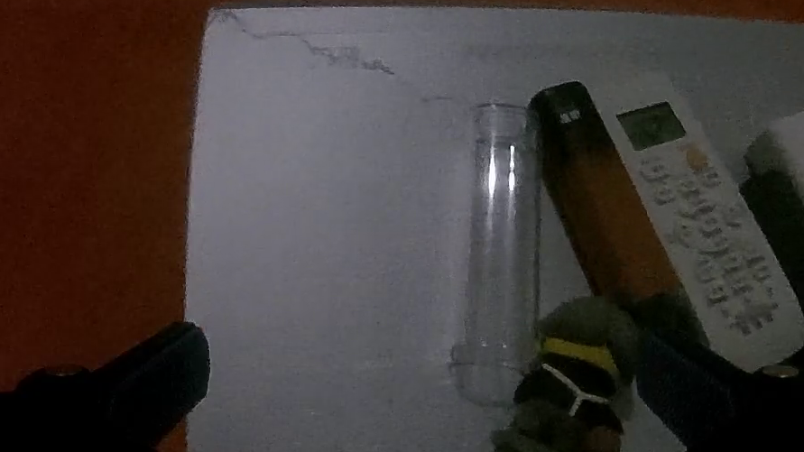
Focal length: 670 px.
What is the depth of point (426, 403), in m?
0.230
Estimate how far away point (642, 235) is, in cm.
24.4
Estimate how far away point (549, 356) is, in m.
0.214
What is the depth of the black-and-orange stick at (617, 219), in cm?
26.1
